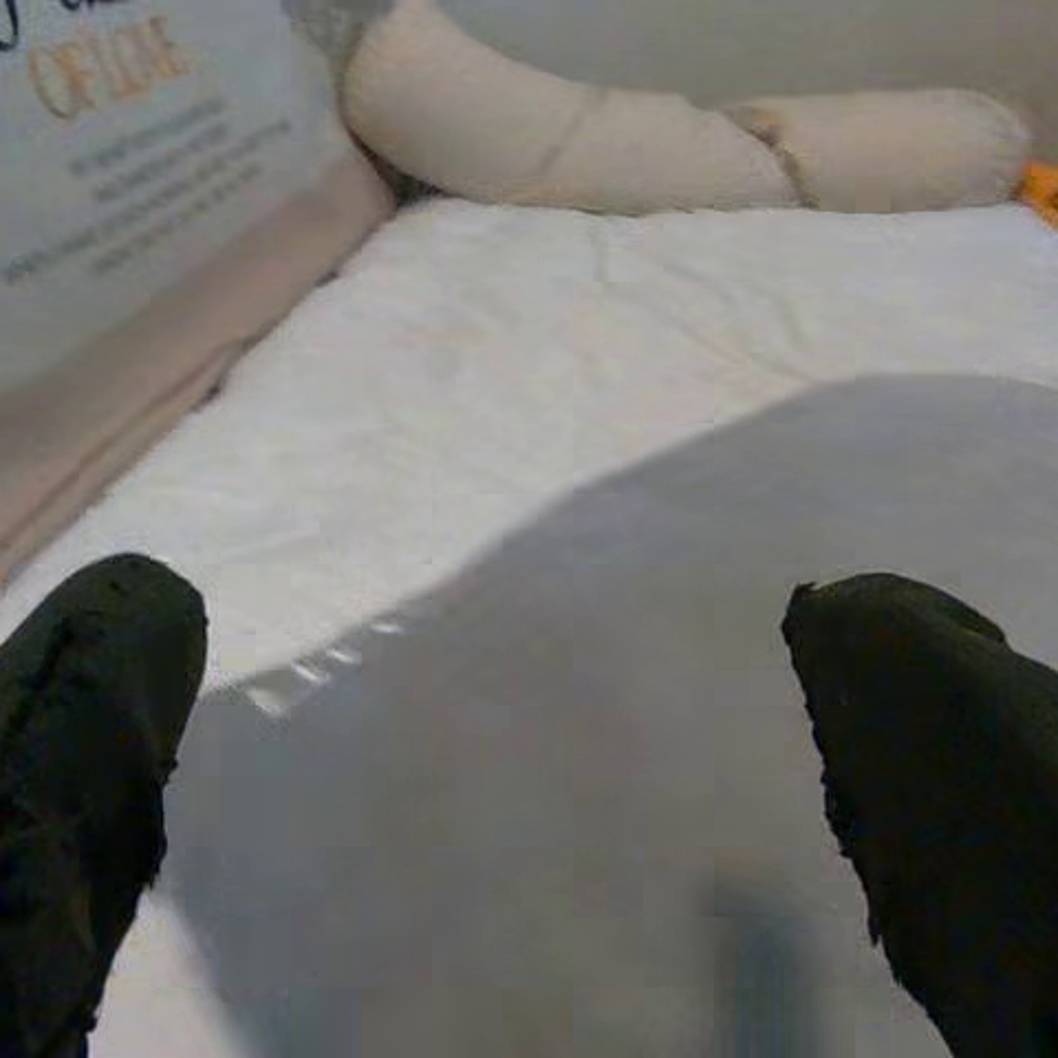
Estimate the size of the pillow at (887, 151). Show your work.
Actual size ≈ 24.2 cm
Edges: (781, 156), (1027, 146)
Size in the image = √((1027 - 781)² + (156 - 146)²) = 246 px
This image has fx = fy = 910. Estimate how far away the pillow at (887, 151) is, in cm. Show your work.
Depth = focal length × actual size / size in the image = 910 × 24.2 / 246 = 89.5 cm
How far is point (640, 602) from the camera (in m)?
0.214
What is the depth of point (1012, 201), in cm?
89.9
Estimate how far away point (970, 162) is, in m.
0.896
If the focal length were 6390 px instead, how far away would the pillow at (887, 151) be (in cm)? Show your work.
Depth = focal length × actual size / size in the image = 6390 × 24.2 / 246 = 628.6 cm
